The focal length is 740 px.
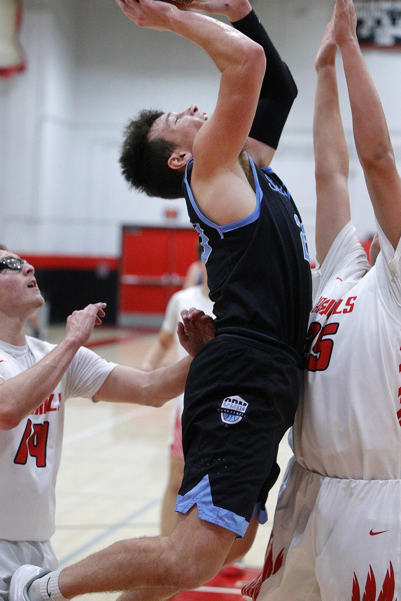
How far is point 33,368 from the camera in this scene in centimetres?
280

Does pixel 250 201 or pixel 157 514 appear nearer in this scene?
pixel 250 201

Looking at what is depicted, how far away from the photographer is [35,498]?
9.81 feet

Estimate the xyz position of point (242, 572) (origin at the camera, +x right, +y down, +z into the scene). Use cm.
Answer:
(26, 170, 460)

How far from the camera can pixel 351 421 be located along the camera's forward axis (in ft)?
8.35

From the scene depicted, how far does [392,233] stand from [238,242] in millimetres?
525

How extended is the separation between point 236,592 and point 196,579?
217 centimetres

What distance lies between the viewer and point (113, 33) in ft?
61.2

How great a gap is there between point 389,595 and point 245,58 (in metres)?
1.85

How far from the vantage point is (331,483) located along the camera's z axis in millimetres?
2621

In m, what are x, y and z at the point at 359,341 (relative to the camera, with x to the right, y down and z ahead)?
(0.56, 0.15, 2.59)

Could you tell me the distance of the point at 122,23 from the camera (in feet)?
60.7

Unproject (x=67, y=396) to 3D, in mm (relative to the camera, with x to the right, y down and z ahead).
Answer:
(-610, 444, 3393)

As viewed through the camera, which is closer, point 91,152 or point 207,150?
point 207,150

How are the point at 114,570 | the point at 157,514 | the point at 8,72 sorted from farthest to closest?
1. the point at 8,72
2. the point at 157,514
3. the point at 114,570

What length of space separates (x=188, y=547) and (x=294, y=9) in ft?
53.9

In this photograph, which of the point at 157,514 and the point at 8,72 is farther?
the point at 8,72

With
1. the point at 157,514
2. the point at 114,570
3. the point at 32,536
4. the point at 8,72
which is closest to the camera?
the point at 114,570

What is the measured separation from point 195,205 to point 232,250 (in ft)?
0.69

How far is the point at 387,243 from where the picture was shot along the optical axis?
2.53 metres

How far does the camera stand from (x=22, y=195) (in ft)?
58.4

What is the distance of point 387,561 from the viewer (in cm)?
246

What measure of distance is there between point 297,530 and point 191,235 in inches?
629
